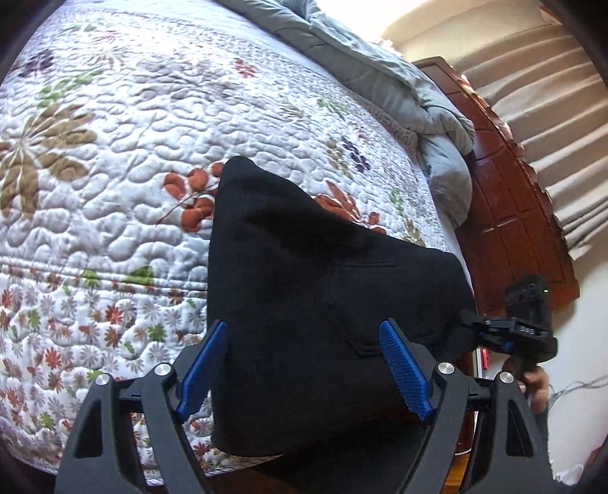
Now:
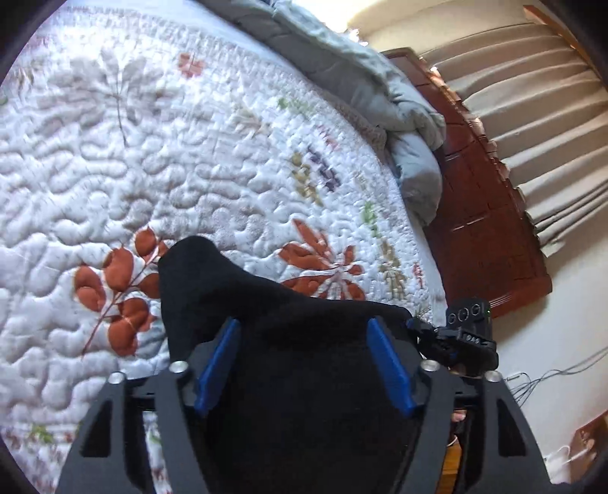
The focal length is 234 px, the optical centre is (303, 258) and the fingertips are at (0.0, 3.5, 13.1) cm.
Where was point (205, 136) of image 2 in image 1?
[260, 117]
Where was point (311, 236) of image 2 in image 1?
[341, 195]
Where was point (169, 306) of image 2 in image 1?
[219, 209]
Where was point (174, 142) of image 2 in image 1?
[239, 117]
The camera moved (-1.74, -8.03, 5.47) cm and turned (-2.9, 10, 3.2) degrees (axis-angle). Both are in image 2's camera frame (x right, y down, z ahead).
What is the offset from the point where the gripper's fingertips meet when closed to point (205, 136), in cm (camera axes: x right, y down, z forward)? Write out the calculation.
Match in image 1: (260, 117)
Lens distortion: too large to triangulate
Estimated depth ≈ 19.3 cm
Right of the camera ≈ -9.8 cm
Down from the camera ≈ -12.1 cm
Offset = (right, down, depth) - fingertips = (-9.8, -12.1, 19.3) - (0.0, 3.5, 13.1) = (-9.8, -15.6, 6.2) cm
Would the fingertips close on that exact spot? no
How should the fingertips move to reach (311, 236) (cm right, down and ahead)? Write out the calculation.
Match in image 1: (341, 195)
Lens distortion: small
With the camera's turn undone = (341, 195) rotated by (2.9, -10, -3.2) degrees = (296, 182)
Disparity in y = 182 - 236 = -54 px
Pixels from centre = 182 - 258 = -76 px
Depth = (focal length × move down - pixels from centre × move ahead) / disparity = (234 × (-8.03) - (-76) × 5.47) / (-54) = (-1879.02 - (-415.72)) / (-54) = -1463.3 / (-54) = 27.1 cm
Right of the camera = (x - centre x) × depth / focal length = (311 - 303) × 27.1 / 234 = 0.9 cm
Down from the camera = (y - centre y) × depth / focal length = (236 - 258) × 27.1 / 234 = -2.5 cm
Offset = (right, down, depth) - fingertips = (0.9, -2.5, 27.1) - (0.0, 3.5, 13.1) = (0.9, -6.0, 14.0) cm
Would the fingertips close on that exact spot? no
